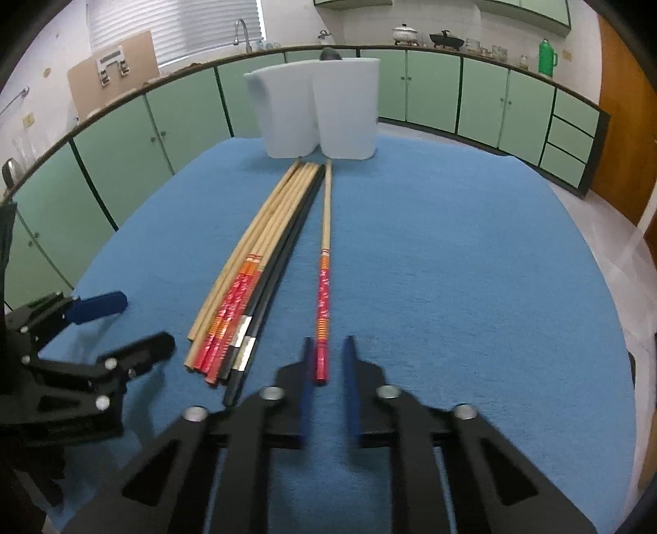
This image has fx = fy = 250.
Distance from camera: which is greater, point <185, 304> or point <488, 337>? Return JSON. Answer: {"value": "point <185, 304>"}
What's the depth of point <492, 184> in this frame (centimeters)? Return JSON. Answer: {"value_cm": 22.6}
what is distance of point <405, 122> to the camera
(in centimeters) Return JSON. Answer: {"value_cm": 185.0}
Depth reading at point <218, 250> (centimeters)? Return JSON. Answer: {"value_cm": 18.8}
